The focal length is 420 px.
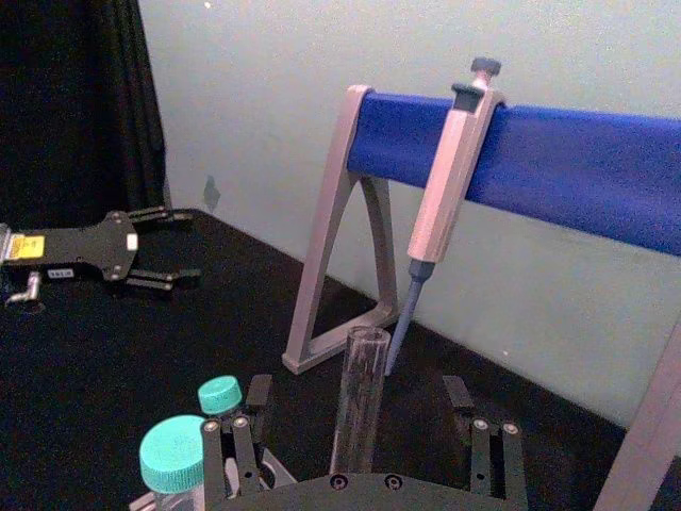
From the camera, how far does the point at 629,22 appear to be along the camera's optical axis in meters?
0.301

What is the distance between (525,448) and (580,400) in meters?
0.096

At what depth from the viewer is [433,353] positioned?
1.510 ft

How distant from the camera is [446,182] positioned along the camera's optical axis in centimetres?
27.2

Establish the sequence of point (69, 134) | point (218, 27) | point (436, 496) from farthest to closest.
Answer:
point (69, 134) → point (218, 27) → point (436, 496)

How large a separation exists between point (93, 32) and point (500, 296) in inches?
35.74

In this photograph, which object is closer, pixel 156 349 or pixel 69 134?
pixel 156 349

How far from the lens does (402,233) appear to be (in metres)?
0.511

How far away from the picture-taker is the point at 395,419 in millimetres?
373

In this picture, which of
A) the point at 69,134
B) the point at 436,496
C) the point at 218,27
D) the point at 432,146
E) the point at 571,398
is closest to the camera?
the point at 436,496

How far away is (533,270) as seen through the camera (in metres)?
0.400

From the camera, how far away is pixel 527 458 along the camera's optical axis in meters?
0.338

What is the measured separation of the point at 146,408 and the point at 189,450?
0.723 ft

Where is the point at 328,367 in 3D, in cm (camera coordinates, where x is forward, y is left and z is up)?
(43.6, 1.0, -11.7)

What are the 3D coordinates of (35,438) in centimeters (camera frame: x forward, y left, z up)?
(34.0, 24.7, -14.9)

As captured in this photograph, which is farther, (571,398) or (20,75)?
(20,75)

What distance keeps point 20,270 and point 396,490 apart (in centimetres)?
35.8

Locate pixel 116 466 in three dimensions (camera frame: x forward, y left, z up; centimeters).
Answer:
(31.8, 16.9, -16.2)

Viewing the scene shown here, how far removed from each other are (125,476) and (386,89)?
0.442 m

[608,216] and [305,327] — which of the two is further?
[305,327]

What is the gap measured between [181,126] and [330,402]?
0.688 m

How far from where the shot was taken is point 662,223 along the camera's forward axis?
217 mm

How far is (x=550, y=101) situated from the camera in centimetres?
35.3
